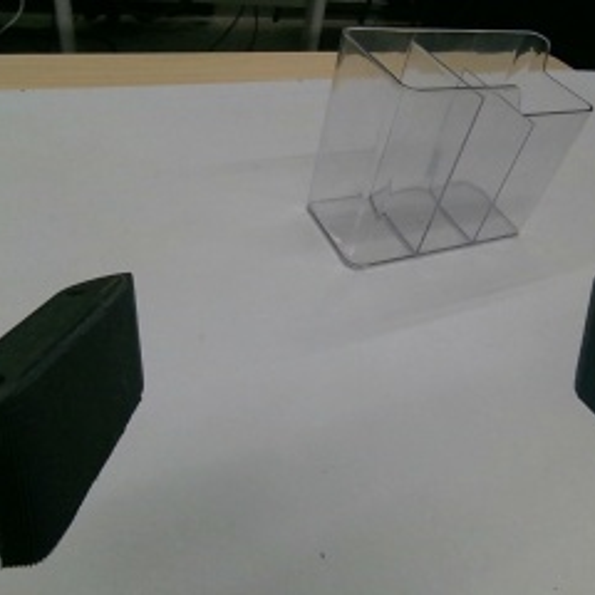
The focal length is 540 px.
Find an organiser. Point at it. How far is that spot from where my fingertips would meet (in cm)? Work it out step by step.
Where the fingertips would meet: pixel (373, 307), depth ≈ 11.2 cm
Organiser: pixel (445, 142), depth ≈ 24.7 cm
Forward = object depth - fingertip depth = 24.7 - 11.2 = 13.5 cm
Right of the fingertips ≈ 4.5 cm
Down from the fingertips ≈ -7.3 cm
Straight-line distance = √(forward² + right² + down²) = √(13.5² + 4.5² + (-7.3)²) = 16.0 cm
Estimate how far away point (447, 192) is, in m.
0.273
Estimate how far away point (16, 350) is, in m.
0.072
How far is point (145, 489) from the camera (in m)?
0.187
